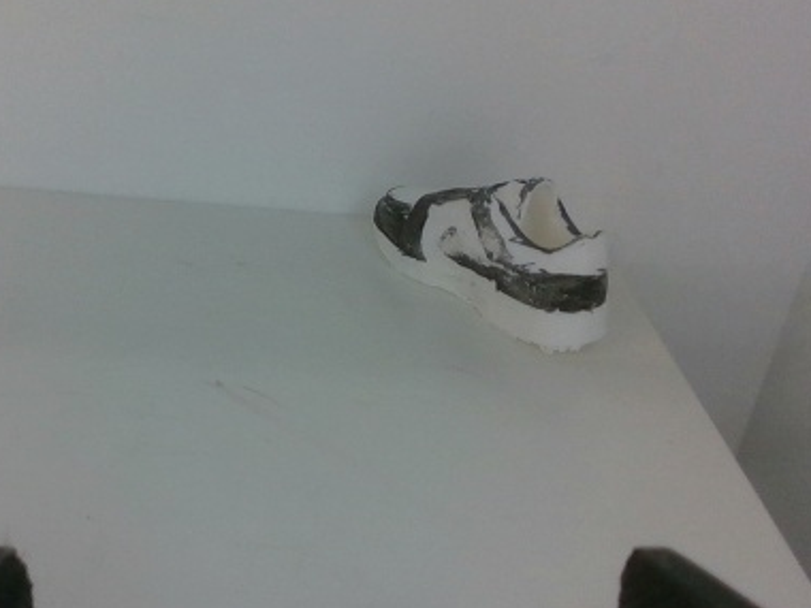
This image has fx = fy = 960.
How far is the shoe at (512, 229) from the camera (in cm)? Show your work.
Physical span ≈ 8.2 cm
Opposite edges: (468, 304), (543, 178)
Span in pixels = sqrt((543 - 468)^2 + (304 - 178)^2) = 147 px
Depth = focal length * physical span / span in pixels = 960 * 8.2 / 147 = 53.6 cm
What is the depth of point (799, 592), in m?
0.366
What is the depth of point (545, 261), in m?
0.494
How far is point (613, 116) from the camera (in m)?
0.611
